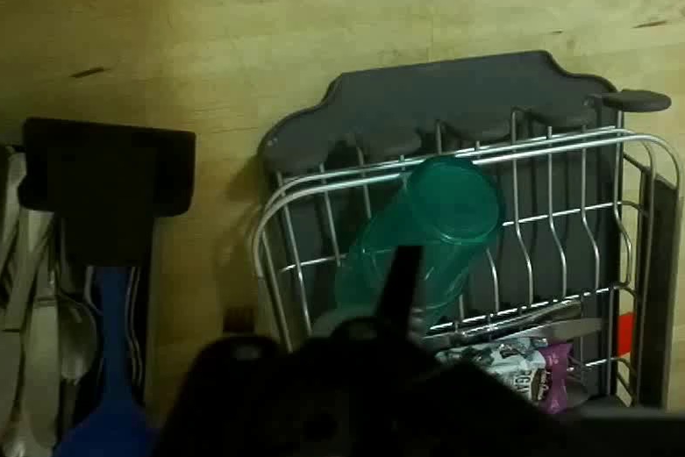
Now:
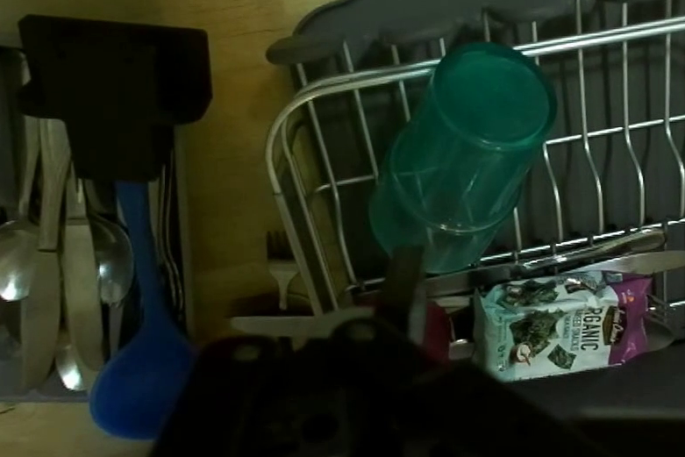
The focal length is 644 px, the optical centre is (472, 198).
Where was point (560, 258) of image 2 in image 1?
[493, 326]
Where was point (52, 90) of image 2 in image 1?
[54, 187]
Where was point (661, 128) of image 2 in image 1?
[578, 216]
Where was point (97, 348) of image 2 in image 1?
[51, 425]
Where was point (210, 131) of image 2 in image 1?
[179, 216]
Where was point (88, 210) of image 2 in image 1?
[57, 291]
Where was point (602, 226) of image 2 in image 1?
[531, 299]
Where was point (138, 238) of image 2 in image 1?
[110, 316]
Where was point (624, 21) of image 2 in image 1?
[549, 134]
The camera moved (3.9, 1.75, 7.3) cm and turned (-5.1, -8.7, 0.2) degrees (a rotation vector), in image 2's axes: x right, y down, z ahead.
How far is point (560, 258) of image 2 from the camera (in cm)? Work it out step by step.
In image 1: (493, 326)
Lens distortion: small
Without the rotation = (493, 326) rotated by (5.1, 8.7, -0.2) degrees = (592, 269)
Disparity in x = 592 - 560 = 32 px
Pixels from centre = 592 - 472 = 120 px
Depth = (focal length * move right - pixels from centre * move ahead) / disparity = (644 * 3.9 - 120 * 7.3) / 32 = (2511.6 - 876) / 32 = 1635.6 / 32 = 51.1 cm
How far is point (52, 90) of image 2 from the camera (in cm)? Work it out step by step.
In image 1: (54, 187)
Lens distortion: small
Without the rotation = (54, 187) rotated by (5.1, 8.7, -0.2) degrees = (180, 134)
Disparity in x = 180 - 52 = 128 px
Pixels from centre = 180 - 472 = -292 px
Depth = (focal length * move right - pixels from centre * move ahead) / disparity = (644 * 3.9 - (-292) * 7.3) / 128 = (2511.6 - (-2131.6)) / 128 = 4643.2 / 128 = 36.3 cm
